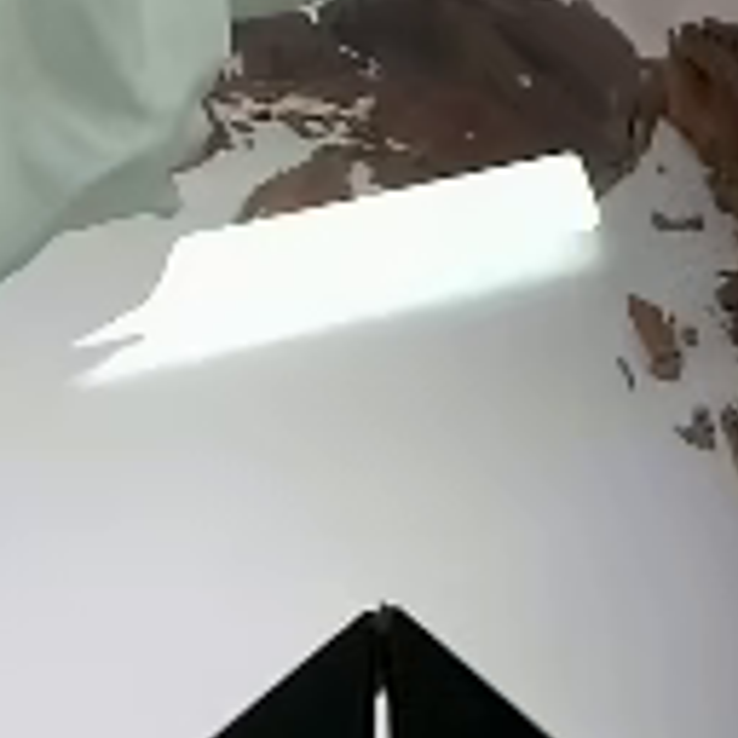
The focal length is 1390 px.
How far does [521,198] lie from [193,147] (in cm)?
13.1

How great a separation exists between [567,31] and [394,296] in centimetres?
14.3

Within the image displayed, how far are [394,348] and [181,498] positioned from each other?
3.92 inches

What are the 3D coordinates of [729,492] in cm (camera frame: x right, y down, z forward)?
(13.8, 4.8, 53.1)

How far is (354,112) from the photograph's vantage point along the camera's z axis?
1.817 ft

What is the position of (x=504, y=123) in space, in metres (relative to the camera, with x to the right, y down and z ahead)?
(0.054, -0.098, 0.565)

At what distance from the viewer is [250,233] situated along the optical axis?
0.530 meters

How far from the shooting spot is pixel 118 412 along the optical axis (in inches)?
19.56

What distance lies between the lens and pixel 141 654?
47.0cm

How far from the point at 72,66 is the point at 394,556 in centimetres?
20.3

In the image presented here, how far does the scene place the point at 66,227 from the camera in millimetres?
511

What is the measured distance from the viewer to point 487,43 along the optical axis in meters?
0.575

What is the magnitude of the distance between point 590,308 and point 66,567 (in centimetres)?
22.4

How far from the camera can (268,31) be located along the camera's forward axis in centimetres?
55.8

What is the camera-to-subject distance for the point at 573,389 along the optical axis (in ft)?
1.751

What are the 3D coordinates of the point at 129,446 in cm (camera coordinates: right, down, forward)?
(-8.6, 2.8, 49.3)

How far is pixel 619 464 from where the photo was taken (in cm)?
52.7

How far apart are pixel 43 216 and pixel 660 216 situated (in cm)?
24.6
